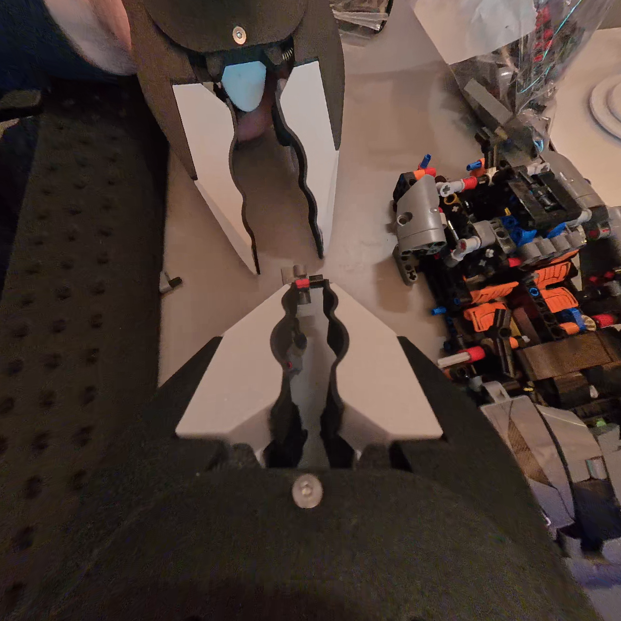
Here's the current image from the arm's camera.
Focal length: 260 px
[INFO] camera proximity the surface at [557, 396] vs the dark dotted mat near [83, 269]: the surface at [557, 396]
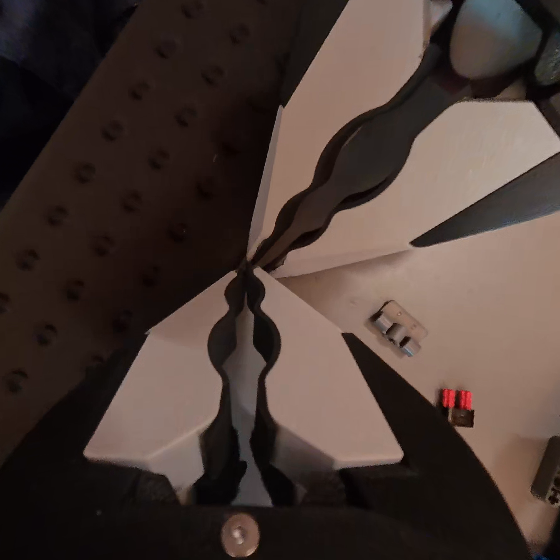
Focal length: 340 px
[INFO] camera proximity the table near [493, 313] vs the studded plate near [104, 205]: the studded plate
